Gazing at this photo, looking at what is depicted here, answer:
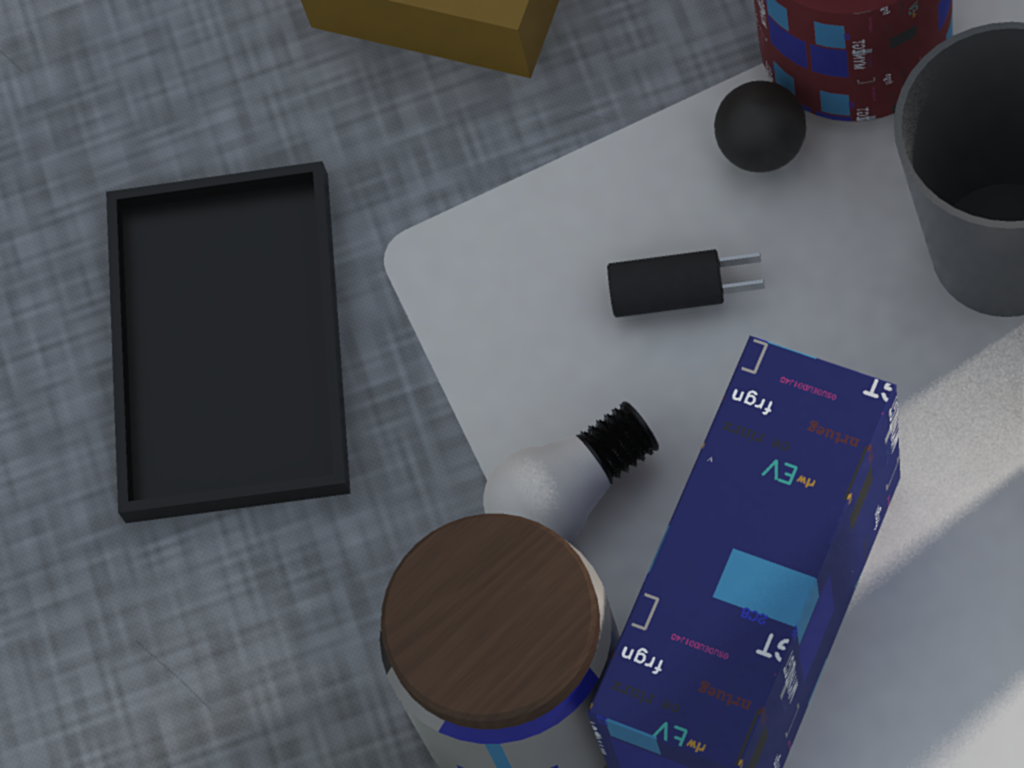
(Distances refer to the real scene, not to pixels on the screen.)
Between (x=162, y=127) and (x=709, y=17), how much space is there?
0.252 meters

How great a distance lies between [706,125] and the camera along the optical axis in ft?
4.363

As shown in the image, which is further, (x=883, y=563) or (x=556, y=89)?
(x=556, y=89)

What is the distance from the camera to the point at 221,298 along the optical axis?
1326 mm

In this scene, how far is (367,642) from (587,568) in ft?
0.459

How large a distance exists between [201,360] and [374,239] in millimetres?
93

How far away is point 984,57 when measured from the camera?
1.215 metres

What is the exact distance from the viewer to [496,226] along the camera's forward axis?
1324mm

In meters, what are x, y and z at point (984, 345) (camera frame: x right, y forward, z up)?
(0.199, 1.272, 0.016)

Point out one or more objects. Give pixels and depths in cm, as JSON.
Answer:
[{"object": "bulb", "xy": [569, 472], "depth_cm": 123.3}, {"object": "jar", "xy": [498, 644], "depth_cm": 113.0}]

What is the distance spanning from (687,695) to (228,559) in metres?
0.246

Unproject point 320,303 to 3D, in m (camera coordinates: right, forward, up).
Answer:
(-0.084, 1.318, 0.035)

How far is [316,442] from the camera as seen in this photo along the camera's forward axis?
4.241 feet

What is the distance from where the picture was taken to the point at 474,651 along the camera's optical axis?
1.131m

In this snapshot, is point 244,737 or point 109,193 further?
point 109,193

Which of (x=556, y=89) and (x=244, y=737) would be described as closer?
(x=244, y=737)

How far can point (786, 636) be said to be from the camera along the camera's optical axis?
112.8 centimetres

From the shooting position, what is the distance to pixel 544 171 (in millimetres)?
1332
